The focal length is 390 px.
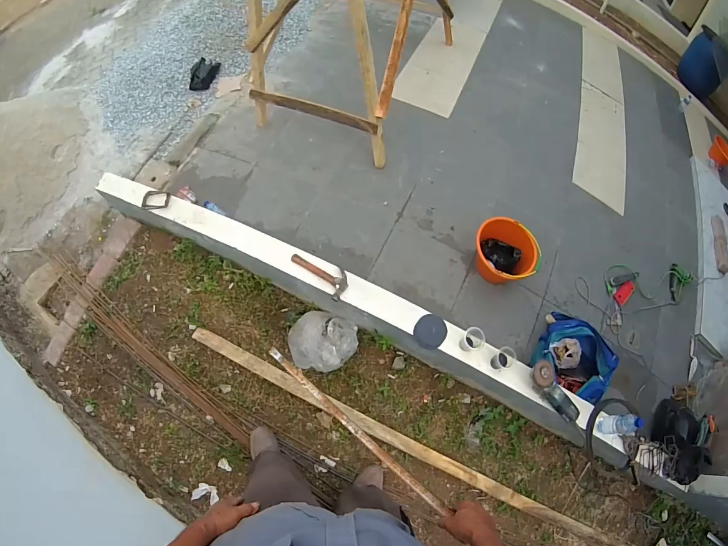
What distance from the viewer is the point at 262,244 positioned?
1335 mm

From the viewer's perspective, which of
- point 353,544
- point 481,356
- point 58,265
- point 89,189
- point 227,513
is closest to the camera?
point 353,544

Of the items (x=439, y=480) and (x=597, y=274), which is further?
(x=597, y=274)

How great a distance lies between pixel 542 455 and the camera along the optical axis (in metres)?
1.429

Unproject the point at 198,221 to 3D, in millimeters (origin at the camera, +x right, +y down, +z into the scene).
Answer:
(-593, -201, 1308)

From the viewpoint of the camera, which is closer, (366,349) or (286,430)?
(286,430)

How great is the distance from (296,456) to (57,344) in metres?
1.216

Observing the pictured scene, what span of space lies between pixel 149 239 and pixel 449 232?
1.396 m

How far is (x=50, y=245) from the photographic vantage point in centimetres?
171.7

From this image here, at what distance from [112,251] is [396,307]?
1318 millimetres

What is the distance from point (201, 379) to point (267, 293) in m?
0.437

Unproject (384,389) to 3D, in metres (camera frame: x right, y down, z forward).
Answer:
(0.086, 0.451, 1.463)

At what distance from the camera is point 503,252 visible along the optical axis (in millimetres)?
1675

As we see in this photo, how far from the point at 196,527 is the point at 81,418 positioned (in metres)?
1.106

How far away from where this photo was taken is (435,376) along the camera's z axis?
1492 mm

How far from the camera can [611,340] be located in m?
1.665

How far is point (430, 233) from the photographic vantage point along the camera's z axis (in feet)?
5.914

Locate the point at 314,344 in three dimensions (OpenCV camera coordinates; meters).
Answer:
(-0.172, 0.250, 1.324)

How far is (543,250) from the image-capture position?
183.2cm

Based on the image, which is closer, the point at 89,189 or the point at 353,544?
the point at 353,544

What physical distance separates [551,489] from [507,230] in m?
1.140

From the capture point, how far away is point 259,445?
120.8 cm

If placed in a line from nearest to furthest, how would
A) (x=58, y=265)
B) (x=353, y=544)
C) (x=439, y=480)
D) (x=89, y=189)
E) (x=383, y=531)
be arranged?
(x=353, y=544) → (x=383, y=531) → (x=439, y=480) → (x=58, y=265) → (x=89, y=189)
